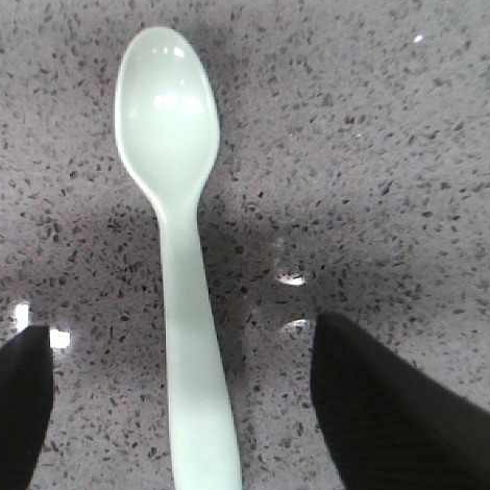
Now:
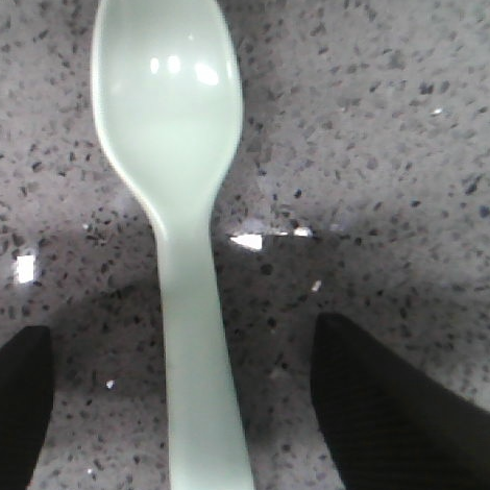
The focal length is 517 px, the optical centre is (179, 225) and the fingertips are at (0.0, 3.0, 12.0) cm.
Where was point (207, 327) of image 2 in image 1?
[197, 293]
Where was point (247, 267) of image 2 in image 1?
[225, 248]
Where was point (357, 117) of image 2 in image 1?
[301, 140]
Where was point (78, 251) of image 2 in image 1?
[101, 236]
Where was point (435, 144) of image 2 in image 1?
[357, 159]
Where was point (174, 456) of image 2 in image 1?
[172, 399]
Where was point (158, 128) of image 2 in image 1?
[160, 143]
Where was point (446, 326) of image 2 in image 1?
[373, 293]
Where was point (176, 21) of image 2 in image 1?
[172, 72]
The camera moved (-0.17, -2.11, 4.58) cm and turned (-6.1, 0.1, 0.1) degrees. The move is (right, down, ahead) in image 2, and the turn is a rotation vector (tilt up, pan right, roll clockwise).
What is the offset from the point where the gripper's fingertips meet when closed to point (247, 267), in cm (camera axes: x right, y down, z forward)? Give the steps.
Match in image 1: (225, 248)
Lens distortion: small
With the camera's turn undone = (225, 248) rotated by (6.1, -0.1, -0.1) degrees = (224, 193)
Parallax in y = 193 - 267 = -74 px
Pixels from centre = 193 - 225 = -32 px
Depth = (focal length * move down - pixels from centre * move ahead) / parallax = (517 * (-2.11) - (-32) * 4.58) / (-74) = (-1090.87 - (-146.56)) / (-74) = -944.31 / (-74) = 12.8 cm
Right of the camera = (x - centre x) * depth / focal length = (247 - 179) * 12.8 / 517 = 1.7 cm
Down from the camera = (y - centre y) * depth / focal length = (267 - 225) * 12.8 / 517 = 1.0 cm
From the fingertips = (right, down, depth) - fingertips = (1.7, 1.0, 12.8) - (0.0, 3.0, 12.0) = (1.7, -2.0, 0.8) cm
Between the fingers? maybe
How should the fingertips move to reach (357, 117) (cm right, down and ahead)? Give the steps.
Match in image 1: (301, 140)
Lens distortion: small
With the camera's turn undone = (301, 140) rotated by (6.1, -0.1, -0.1) degrees = (303, 82)
Parallax in x = 303 - 357 = -54 px
Pixels from centre = 303 - 179 = 124 px
Depth = (focal length * move right - pixels from centre * move ahead) / parallax = (517 * (-0.17) - 124 * 4.58) / (-54) = (-87.89 - 567.92) / (-54) = -655.81 / (-54) = 12.1 cm
Right of the camera = (x - centre x) * depth / focal length = (357 - 179) * 12.1 / 517 = 4.2 cm
Down from the camera = (y - centre y) * depth / focal length = (117 - 225) * 12.1 / 517 = -2.5 cm
From the fingertips = (right, down, depth) - fingertips = (4.2, -2.5, 12.1) - (0.0, 3.0, 12.0) = (4.2, -5.5, 0.1) cm
Between the fingers? no
